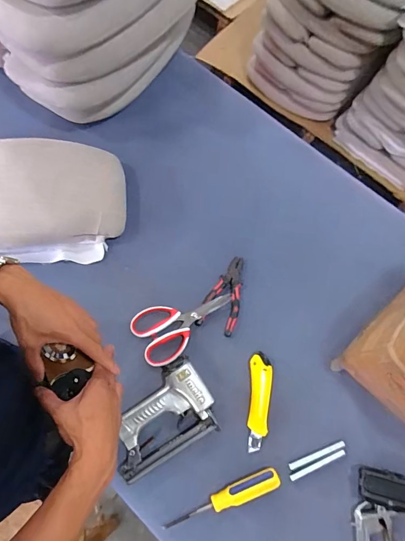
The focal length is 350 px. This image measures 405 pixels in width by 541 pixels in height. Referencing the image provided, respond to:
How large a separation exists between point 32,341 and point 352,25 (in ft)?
4.782

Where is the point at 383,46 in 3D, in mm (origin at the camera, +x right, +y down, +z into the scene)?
(590, -737, 1309)

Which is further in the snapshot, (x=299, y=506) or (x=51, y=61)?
(x=51, y=61)

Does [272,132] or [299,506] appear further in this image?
[272,132]

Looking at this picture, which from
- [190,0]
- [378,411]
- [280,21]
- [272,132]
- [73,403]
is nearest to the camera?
[73,403]

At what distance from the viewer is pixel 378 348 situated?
536mm

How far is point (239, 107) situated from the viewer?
87.6cm

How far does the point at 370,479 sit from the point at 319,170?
0.612 m

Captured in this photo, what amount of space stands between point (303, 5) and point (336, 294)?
3.896ft

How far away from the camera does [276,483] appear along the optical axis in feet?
1.802

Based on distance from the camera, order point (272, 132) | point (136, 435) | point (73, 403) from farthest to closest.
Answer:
point (272, 132)
point (136, 435)
point (73, 403)

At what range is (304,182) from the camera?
0.821 m

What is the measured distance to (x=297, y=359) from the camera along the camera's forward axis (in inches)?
25.36

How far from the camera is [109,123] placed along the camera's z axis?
781 millimetres

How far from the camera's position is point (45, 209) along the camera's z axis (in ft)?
2.092

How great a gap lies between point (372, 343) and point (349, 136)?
1293 mm

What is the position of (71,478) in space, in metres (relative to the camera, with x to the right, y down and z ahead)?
(-0.142, 0.225, 0.345)

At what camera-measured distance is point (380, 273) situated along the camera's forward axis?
2.391ft

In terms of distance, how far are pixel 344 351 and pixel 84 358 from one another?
44.5 cm

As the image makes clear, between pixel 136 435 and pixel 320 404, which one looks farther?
pixel 320 404

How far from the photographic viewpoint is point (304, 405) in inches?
24.55

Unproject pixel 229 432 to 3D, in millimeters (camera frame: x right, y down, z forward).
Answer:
(43, 280, 590)

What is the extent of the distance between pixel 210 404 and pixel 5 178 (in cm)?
56.0
